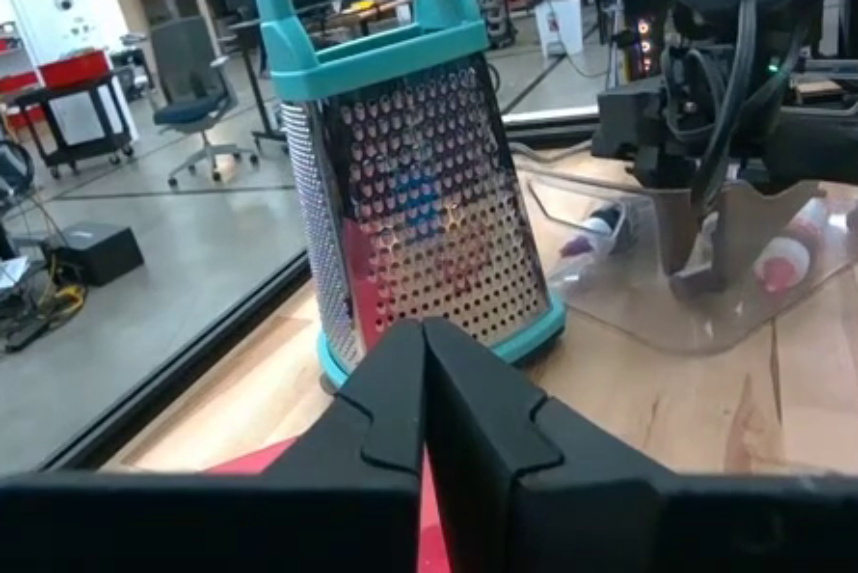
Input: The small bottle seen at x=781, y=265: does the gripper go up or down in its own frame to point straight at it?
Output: down
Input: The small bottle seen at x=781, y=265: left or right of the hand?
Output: right
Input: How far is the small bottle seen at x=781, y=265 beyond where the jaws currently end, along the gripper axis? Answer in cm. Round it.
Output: 24
